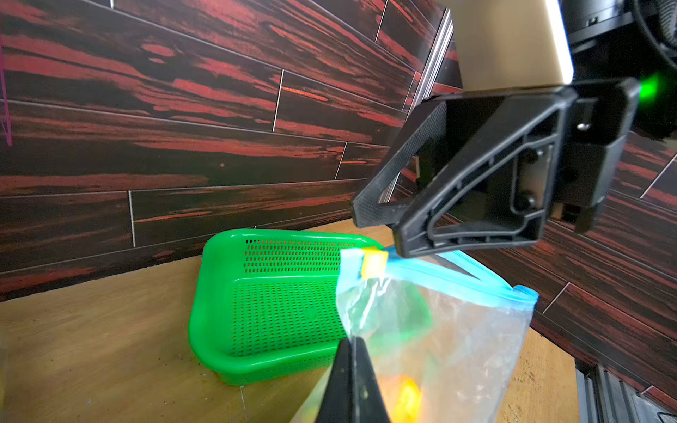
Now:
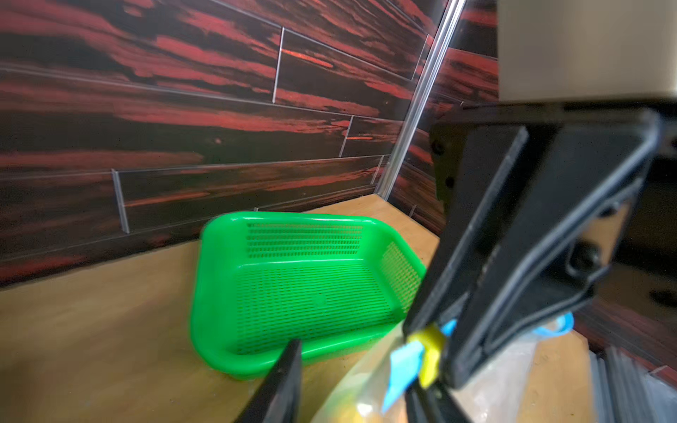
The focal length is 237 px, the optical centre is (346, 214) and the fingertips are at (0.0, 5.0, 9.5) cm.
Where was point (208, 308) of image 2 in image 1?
[206, 316]
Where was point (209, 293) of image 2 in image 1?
[207, 303]
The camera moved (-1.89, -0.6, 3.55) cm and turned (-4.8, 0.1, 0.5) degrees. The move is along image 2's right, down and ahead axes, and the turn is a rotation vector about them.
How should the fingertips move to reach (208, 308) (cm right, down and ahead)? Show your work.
Same point in image 1: (206, 316)
Lens distortion: small, but non-square pixels can throw off triangulation
Depth by eye ≈ 26.8 cm
Right of the camera ≈ -15.7 cm
Down from the camera ≈ 10.0 cm
From the fingertips = (right, down, depth) - fingertips = (-15.7, 10.0, 26.8) - (0.0, 5.0, 9.5) = (-15.7, 5.0, 17.3) cm
Between the fingers? no
